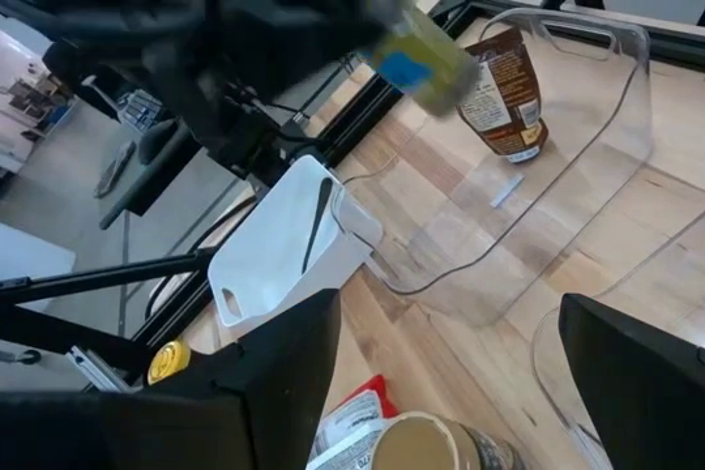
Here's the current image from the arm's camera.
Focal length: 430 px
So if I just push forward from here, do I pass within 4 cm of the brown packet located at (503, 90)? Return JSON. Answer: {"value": false}
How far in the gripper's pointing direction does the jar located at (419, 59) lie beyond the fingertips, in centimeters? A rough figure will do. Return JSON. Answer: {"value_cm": 16}
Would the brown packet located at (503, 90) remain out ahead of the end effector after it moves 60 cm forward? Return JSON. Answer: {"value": false}
